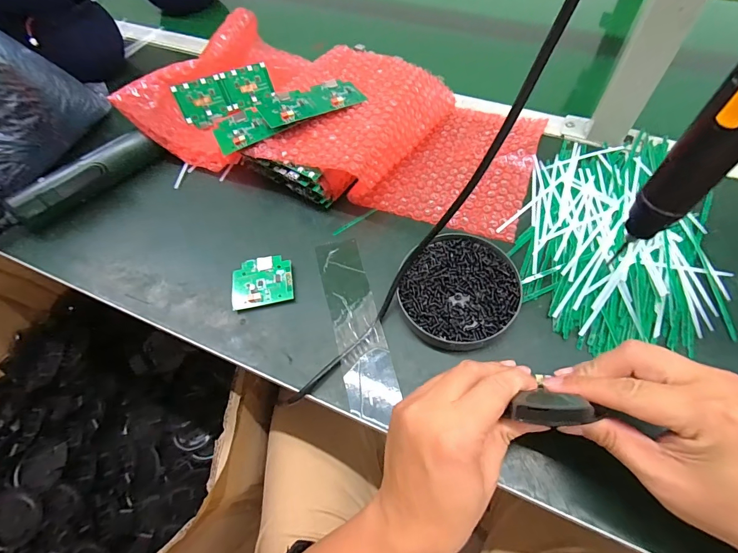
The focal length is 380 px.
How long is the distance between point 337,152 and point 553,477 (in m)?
0.346

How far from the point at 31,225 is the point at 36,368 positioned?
18.58 inches

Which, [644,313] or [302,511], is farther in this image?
[302,511]

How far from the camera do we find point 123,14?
2.364ft

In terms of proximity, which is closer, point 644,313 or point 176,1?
point 644,313

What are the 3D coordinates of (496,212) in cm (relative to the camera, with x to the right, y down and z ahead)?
(14.1, -7.1, 40.4)

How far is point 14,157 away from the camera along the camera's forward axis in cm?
45.8

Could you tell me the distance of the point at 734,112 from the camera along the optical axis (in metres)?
0.172

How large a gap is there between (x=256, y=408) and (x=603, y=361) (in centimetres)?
42.2

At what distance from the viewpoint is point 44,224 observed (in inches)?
17.69

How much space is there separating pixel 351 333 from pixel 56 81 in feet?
1.599

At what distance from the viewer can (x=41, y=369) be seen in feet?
2.528

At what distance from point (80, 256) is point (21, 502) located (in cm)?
56.4

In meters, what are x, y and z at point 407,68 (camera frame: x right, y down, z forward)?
(0.048, -0.257, 0.453)

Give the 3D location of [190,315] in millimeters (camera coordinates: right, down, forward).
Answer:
(-177, 39, 388)

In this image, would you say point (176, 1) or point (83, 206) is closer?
point (83, 206)

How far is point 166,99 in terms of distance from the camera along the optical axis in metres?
0.465

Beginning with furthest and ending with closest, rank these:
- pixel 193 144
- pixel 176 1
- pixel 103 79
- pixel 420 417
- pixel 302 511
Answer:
pixel 176 1
pixel 103 79
pixel 193 144
pixel 302 511
pixel 420 417

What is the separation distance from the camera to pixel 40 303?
2.506 feet

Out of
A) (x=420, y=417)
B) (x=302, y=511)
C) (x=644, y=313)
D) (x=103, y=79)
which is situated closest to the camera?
(x=420, y=417)

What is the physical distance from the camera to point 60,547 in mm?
699

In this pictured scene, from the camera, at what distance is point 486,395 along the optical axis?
0.742 ft

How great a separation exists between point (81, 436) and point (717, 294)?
1.029 meters
